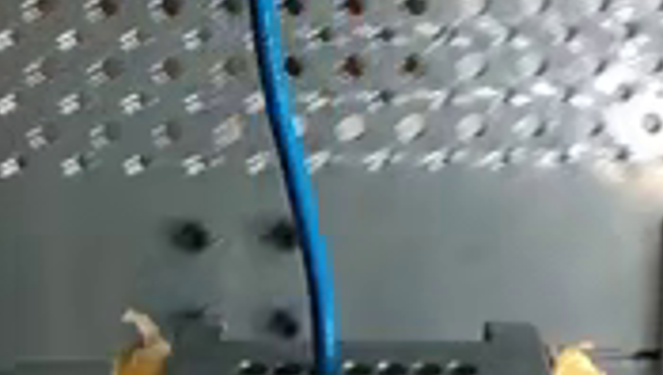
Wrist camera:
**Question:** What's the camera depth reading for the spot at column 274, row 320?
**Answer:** Roughly 15.1 in

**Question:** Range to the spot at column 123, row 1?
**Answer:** Roughly 14.5 in

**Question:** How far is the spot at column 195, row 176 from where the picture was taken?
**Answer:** Roughly 14.8 in

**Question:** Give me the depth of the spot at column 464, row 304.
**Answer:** Roughly 15.2 in

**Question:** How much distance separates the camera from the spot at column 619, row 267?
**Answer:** Roughly 15.2 in

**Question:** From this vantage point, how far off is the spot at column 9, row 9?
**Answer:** Roughly 14.4 in

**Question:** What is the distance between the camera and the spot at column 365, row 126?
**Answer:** Roughly 14.8 in

